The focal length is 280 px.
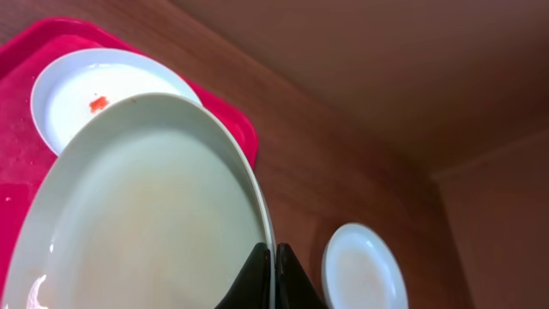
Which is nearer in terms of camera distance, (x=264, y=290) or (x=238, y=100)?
(x=264, y=290)

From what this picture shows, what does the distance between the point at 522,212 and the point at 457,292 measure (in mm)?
229

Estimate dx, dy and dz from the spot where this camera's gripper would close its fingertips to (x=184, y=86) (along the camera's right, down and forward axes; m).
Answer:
(-0.123, -0.128, 0.293)

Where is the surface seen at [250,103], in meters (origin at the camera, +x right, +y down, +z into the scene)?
(-0.037, -0.087, 0.487)

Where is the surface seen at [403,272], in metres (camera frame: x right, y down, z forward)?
(0.243, 0.220, 0.511)

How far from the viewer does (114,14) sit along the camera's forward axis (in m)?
0.40

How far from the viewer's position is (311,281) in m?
0.38

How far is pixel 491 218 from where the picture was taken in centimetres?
64.8

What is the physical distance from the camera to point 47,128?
0.28 meters

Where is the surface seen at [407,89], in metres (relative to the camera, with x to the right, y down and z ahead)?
(0.293, -0.137, 0.596)

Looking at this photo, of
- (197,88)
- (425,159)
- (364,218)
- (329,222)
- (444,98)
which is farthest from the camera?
(425,159)

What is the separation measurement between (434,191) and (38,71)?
0.86 meters

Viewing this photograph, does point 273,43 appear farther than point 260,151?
Yes

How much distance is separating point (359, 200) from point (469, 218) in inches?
14.20

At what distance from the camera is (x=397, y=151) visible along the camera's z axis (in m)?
0.74

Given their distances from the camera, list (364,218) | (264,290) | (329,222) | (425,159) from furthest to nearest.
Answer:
(425,159) → (364,218) → (329,222) → (264,290)

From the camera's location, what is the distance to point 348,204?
512 millimetres

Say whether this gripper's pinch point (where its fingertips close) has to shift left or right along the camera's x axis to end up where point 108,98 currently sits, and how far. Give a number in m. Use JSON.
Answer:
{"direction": "left", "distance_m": 0.194}

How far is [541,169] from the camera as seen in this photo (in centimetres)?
61.3

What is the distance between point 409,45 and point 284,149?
0.31m

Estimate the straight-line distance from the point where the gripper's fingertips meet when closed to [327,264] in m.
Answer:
0.34

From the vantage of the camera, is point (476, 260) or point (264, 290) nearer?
point (264, 290)

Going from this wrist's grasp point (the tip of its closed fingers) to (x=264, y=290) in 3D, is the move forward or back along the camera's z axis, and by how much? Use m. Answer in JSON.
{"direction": "back", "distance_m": 0.028}

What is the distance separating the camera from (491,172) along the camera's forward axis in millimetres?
690

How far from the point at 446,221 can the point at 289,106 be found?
52.6cm

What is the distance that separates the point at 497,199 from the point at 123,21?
852 mm

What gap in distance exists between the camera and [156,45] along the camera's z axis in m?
0.42
